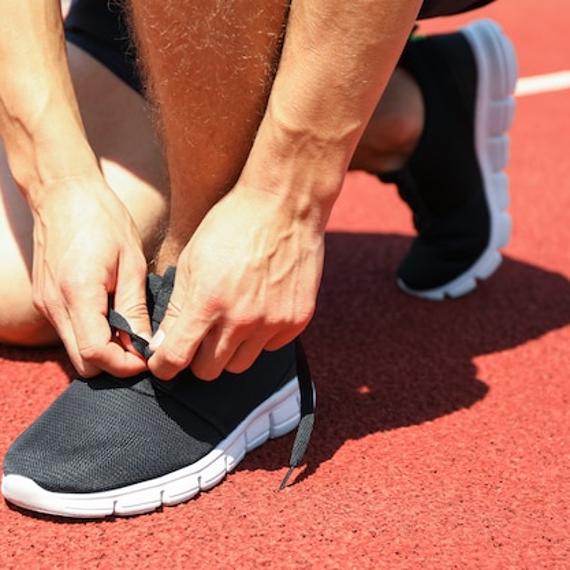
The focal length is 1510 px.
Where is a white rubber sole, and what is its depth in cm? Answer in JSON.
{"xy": [171, 483], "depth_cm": 117.0}
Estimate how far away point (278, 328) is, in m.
1.152
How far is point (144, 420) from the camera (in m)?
1.178
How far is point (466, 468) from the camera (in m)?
1.230
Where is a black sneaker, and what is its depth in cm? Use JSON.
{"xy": [155, 433], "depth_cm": 117.6}
